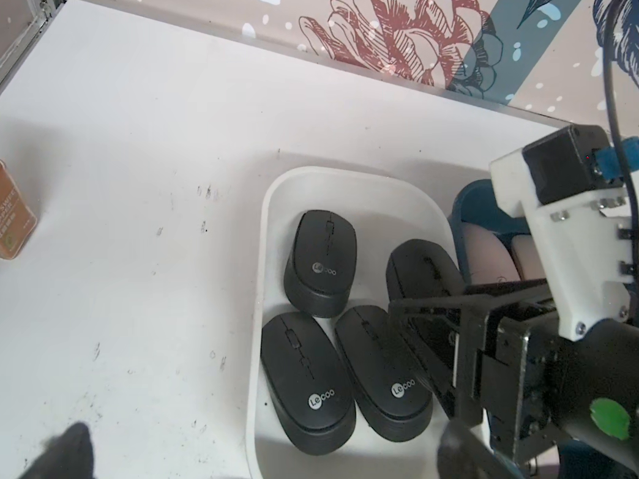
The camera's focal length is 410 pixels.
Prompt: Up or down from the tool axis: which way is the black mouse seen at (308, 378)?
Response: Down.

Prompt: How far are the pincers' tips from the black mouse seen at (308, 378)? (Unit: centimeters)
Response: About 22.3 centimetres.

